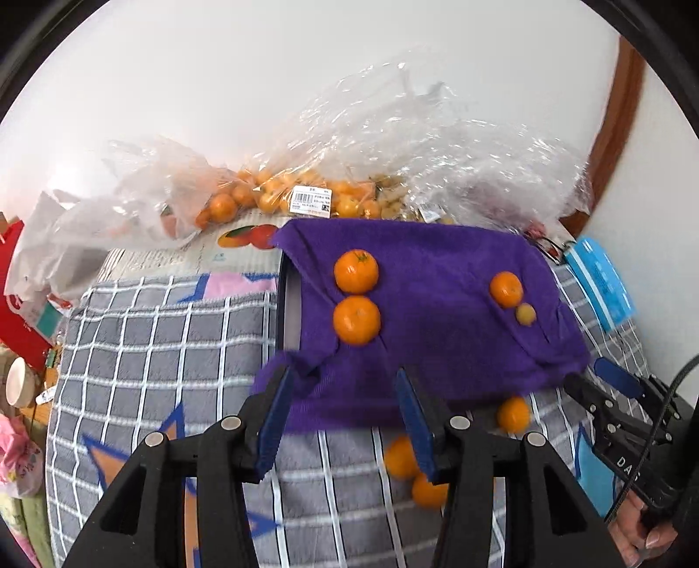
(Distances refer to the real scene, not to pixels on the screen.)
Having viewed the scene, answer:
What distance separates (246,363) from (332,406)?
0.288 feet

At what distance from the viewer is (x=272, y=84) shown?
26.9 centimetres

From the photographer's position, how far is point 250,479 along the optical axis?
63 mm

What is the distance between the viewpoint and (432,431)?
73 mm

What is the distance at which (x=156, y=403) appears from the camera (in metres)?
0.182

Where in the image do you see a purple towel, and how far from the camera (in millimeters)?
(437, 306), 269 millimeters

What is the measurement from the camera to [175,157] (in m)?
0.219

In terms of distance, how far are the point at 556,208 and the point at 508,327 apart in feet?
1.084

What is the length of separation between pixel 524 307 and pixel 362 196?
0.801 feet

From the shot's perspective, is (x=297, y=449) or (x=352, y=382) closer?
(x=297, y=449)

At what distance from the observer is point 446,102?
29.0 centimetres

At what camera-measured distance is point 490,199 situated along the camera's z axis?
0.311 meters

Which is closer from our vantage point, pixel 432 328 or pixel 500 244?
pixel 432 328

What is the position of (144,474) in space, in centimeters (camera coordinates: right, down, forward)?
(-5.9, 5.0, 5.0)

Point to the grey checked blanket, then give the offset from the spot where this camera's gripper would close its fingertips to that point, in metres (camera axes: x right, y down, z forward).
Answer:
(153, 350), offset (-0.187, 0.011, 0.081)

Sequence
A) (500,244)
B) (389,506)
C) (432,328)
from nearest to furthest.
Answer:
1. (389,506)
2. (432,328)
3. (500,244)

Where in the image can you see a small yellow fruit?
(525, 313)

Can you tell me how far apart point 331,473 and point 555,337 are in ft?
0.916

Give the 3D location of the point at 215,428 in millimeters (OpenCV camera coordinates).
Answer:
(-41, 39, 71)

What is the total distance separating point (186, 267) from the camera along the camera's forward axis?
0.276 meters
